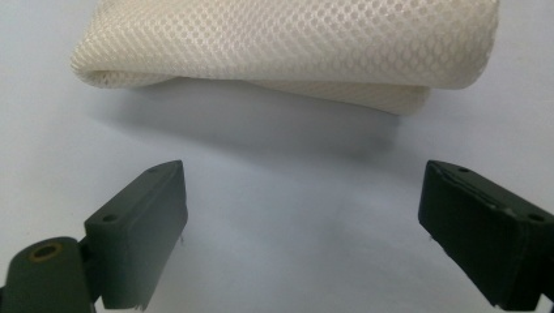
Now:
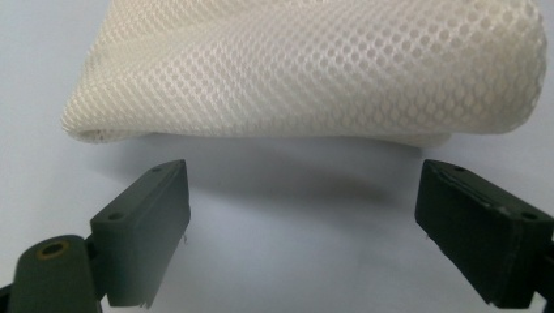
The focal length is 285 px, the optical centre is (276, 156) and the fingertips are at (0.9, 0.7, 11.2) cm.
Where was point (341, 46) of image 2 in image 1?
out of view
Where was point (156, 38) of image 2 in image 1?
out of view
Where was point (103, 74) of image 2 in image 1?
[117, 17]
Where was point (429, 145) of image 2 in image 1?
[406, 113]
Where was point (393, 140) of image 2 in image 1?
[375, 106]
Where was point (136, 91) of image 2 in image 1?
[149, 32]
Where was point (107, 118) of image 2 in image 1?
[118, 55]
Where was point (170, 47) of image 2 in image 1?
out of view
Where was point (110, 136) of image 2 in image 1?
[115, 81]
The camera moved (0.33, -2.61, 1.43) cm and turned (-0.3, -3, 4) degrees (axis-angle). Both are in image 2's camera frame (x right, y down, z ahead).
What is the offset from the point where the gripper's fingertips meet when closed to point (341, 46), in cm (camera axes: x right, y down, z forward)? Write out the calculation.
In image 1: out of view, so can't triangulate
Depth by eye ≈ 9.4 cm
Right of the camera = (x - centre x) * depth / focal length = (341 - 276) * 9.4 / 285 = 2.1 cm
Down from the camera = (y - centre y) * depth / focal length = (46 - 156) * 9.4 / 285 = -3.6 cm
Offset = (right, down, depth) - fingertips = (2.1, -3.6, 9.4) - (0.9, 0.7, 11.2) = (1.2, -4.3, -1.8) cm
If I closed now, would that point be between the fingertips? no
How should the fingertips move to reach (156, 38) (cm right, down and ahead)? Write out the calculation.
In image 1: out of view, so can't triangulate
Depth by eye ≈ 13.2 cm
Right of the camera = (x - centre x) * depth / focal length = (156 - 276) * 13.2 / 285 = -5.6 cm
Down from the camera = (y - centre y) * depth / focal length = (38 - 156) * 13.2 / 285 = -5.5 cm
Offset = (right, down, depth) - fingertips = (-5.6, -5.5, 13.2) - (0.9, 0.7, 11.2) = (-6.5, -6.2, 2.0) cm
If I closed now, would that point be between the fingertips? no
